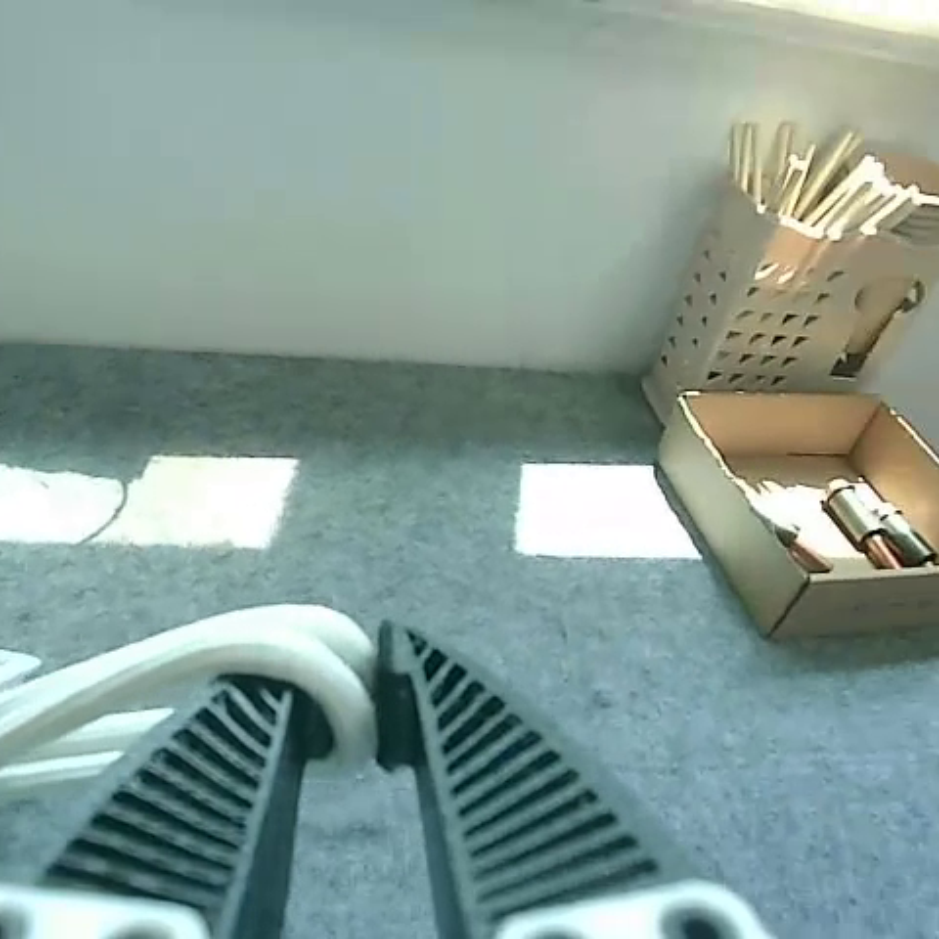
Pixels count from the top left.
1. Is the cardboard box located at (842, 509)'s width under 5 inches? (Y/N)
N.
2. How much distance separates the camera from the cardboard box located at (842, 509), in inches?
Roughly 21.5 inches.
